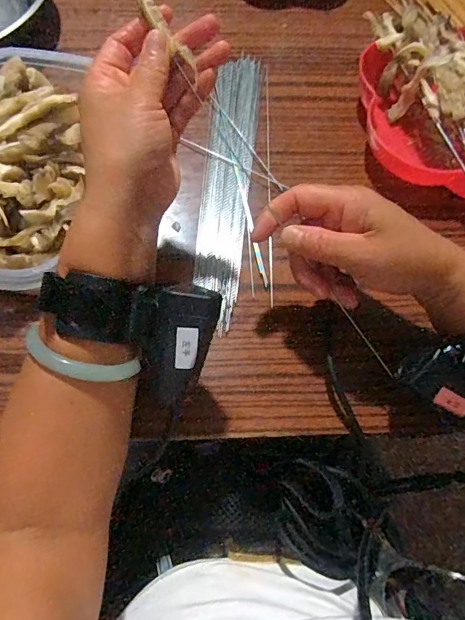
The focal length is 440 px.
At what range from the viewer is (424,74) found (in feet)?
1.308

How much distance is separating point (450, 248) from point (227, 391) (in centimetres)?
17.0

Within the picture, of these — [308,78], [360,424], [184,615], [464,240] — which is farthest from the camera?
[308,78]

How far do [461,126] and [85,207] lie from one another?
1.087 ft

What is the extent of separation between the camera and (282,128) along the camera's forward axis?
42.7cm

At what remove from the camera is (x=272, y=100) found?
439 mm

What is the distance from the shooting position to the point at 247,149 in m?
0.405

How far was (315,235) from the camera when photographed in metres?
0.281

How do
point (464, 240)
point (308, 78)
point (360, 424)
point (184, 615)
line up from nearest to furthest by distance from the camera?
point (184, 615) < point (360, 424) < point (464, 240) < point (308, 78)

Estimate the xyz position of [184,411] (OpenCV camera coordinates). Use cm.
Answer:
(-3.4, 7.0, 30.9)

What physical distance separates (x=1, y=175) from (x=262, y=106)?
0.256m

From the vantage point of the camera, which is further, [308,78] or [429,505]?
[308,78]

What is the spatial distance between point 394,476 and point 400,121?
330 mm

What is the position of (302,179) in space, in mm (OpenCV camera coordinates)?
(63, -120, 404)

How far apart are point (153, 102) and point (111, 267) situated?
0.097m

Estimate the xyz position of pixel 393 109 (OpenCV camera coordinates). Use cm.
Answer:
(15.6, -19.6, 43.8)

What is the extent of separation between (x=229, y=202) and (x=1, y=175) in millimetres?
182

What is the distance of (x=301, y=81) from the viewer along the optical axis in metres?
0.457

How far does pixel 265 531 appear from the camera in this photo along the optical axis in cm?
34.0

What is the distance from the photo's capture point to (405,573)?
318mm

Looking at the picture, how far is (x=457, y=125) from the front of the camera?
0.389 metres

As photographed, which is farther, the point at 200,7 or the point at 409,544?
the point at 200,7
